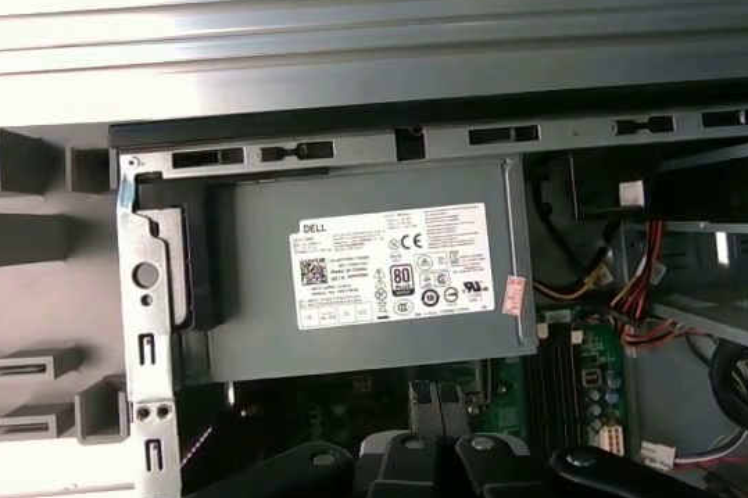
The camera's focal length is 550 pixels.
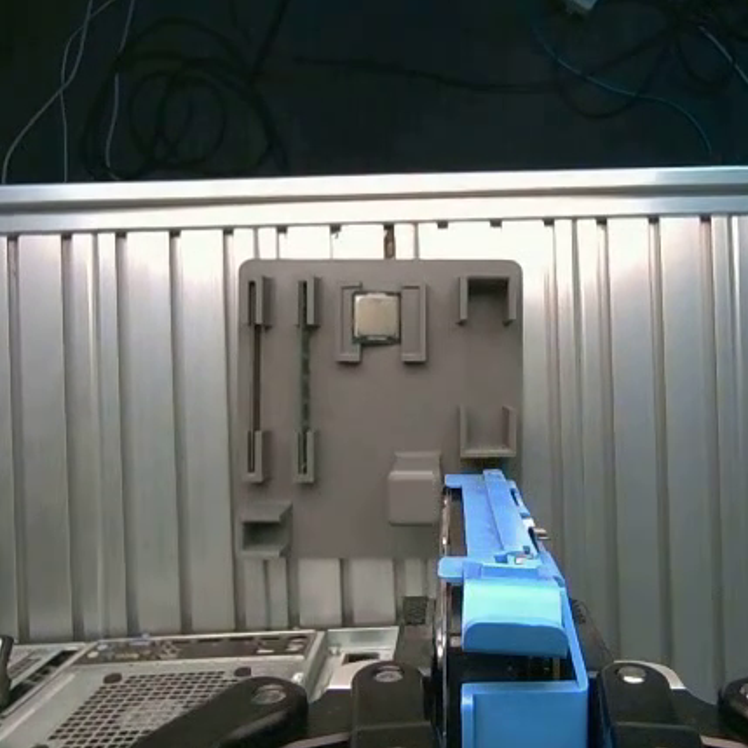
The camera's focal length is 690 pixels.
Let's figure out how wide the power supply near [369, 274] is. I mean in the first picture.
About 0.08 metres across.
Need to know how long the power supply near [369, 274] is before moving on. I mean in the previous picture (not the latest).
Best guess, 0.12 metres.
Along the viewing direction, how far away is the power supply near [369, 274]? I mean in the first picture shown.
0.21 metres from the camera.
